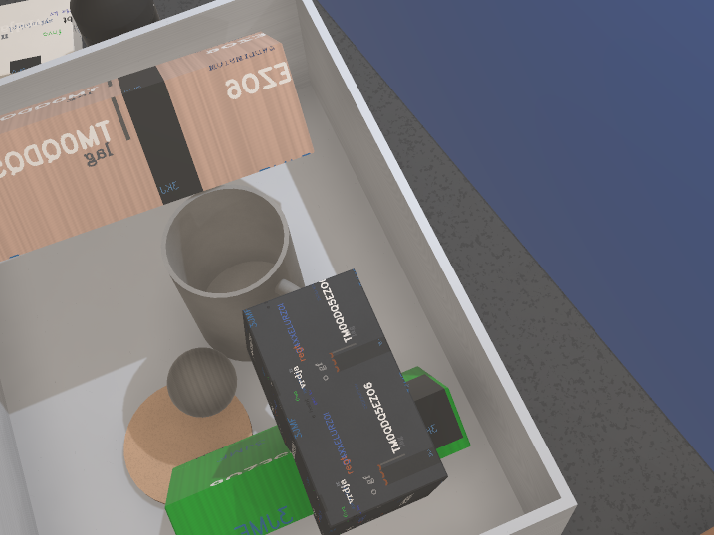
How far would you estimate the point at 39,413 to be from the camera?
654 millimetres

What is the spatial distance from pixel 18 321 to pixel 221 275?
149 mm

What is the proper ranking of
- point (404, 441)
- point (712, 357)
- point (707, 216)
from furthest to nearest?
1. point (712, 357)
2. point (707, 216)
3. point (404, 441)

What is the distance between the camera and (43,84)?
25.61 inches

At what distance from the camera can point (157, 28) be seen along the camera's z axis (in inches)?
25.55

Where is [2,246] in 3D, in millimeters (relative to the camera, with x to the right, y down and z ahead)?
(-214, -13, 580)

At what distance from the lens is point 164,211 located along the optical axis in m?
0.720

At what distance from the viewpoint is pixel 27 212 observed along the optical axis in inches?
22.72

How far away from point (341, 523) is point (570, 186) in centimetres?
78.5

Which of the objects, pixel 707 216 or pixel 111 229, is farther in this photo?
pixel 707 216

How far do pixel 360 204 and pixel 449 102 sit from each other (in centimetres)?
70.7

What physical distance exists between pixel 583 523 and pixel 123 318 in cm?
33.9

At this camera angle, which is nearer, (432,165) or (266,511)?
(266,511)

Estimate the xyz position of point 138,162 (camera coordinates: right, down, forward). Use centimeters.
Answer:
(-13.3, -6.4, 58.5)

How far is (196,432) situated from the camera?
63.6 cm

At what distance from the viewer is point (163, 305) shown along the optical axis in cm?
68.5

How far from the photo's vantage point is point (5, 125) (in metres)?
0.580
